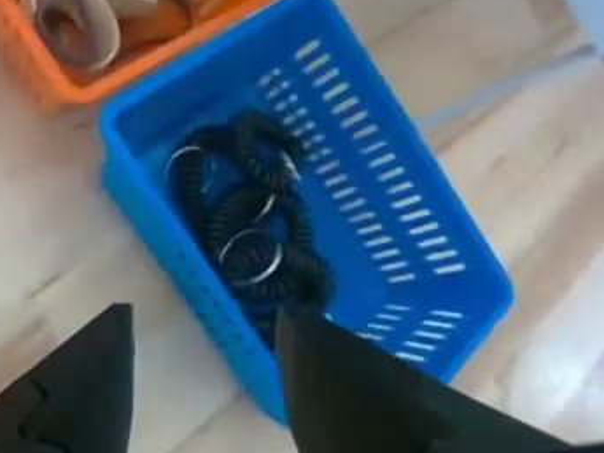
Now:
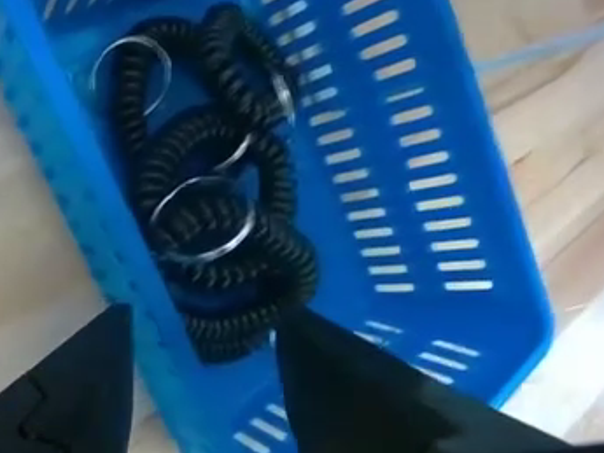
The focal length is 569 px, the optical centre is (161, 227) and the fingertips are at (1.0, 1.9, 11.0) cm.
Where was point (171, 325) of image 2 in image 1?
[243, 326]
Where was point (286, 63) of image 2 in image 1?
[293, 135]
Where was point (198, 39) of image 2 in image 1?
[229, 138]
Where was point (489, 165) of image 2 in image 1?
[440, 186]
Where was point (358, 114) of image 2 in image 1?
[346, 163]
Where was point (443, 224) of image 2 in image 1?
[421, 229]
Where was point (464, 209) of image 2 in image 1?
[432, 217]
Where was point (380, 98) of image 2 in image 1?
[359, 151]
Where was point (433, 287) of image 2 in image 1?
[425, 273]
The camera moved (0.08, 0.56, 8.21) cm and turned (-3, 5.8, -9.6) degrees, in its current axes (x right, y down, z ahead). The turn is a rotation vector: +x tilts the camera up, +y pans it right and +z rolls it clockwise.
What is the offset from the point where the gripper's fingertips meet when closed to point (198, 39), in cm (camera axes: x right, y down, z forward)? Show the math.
Same point in image 1: (229, 138)
Lens distortion: small
Corrected for the turn = (229, 138) rotated by (3, -5.8, 9.6) degrees = (188, 116)
Parallax in y = 116 - 39 = 77 px
Pixels from centre = 116 - 227 = -111 px
Depth = (focal length * move down - pixels from centre * move ahead) / parallax = (569 * 0.56 - (-111) * 8.21) / 77 = (318.64 - (-911.31)) / 77 = 1229.95 / 77 = 16.0 cm
Right of the camera = (x - centre x) * depth / focal length = (198 - 161) * 16.0 / 569 = 1.0 cm
Down from the camera = (y - centre y) * depth / focal length = (39 - 227) * 16.0 / 569 = -5.3 cm
Offset = (right, down, depth) - fingertips = (1.0, -5.3, 16.0) - (1.0, 1.9, 11.0) = (0.0, -7.2, 5.0) cm
Between the fingers? no
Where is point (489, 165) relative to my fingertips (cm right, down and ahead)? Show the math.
Same point in image 1: (440, 186)
Lens distortion: small
Corrected for the turn = (440, 186) rotated by (3, -5.8, 9.6) degrees = (378, 199)
Parallax in x = 378 - 489 = -111 px
Pixels from centre = 378 - 161 = 217 px
Depth = (focal length * move right - pixels from centre * move ahead) / parallax = (569 * 0.08 - 217 * 8.21) / (-111) = (45.52 - 1781.57) / (-111) = -1736.05 / (-111) = 15.6 cm
Right of the camera = (x - centre x) * depth / focal length = (489 - 161) * 15.6 / 569 = 9.0 cm
Down from the camera = (y - centre y) * depth / focal length = (165 - 227) * 15.6 / 569 = -1.7 cm
Offset = (right, down, depth) - fingertips = (9.0, -1.7, 15.6) - (1.0, 1.9, 11.0) = (8.0, -3.6, 4.6) cm
Between the fingers? no
